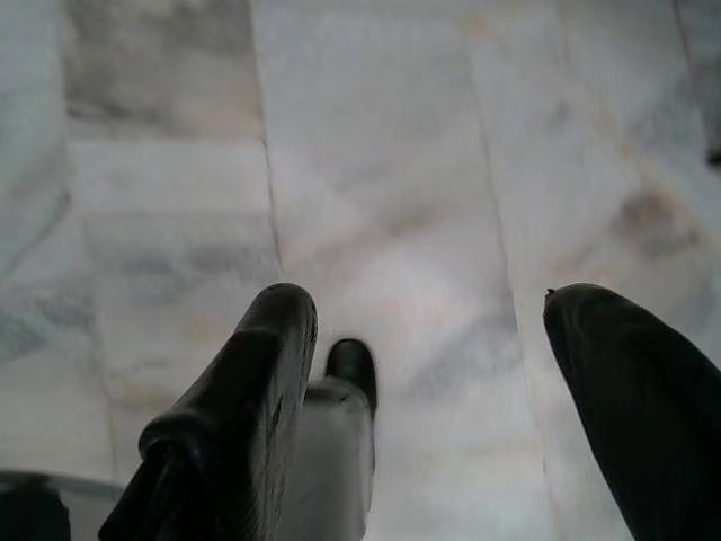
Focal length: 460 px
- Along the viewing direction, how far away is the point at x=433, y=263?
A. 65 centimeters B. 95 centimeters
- A
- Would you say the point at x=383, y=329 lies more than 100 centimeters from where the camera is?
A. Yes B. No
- B
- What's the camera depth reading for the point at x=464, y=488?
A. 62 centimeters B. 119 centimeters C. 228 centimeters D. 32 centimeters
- A
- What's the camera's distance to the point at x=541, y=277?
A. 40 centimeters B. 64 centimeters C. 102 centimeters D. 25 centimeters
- B
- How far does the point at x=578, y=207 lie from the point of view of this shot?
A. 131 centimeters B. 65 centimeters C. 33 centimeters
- B
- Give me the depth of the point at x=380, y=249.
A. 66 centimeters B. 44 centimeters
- A
